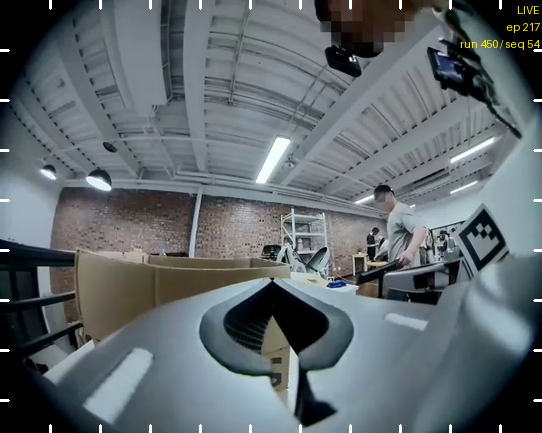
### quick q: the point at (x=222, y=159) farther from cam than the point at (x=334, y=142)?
yes

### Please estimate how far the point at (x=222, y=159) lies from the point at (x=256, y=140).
93cm

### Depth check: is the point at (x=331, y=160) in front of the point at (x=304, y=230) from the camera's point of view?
yes

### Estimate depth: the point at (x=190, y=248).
239cm

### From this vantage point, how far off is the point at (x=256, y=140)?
213cm

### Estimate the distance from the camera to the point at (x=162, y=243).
230cm

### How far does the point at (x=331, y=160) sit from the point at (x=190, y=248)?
366cm

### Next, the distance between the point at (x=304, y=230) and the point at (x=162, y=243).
363cm

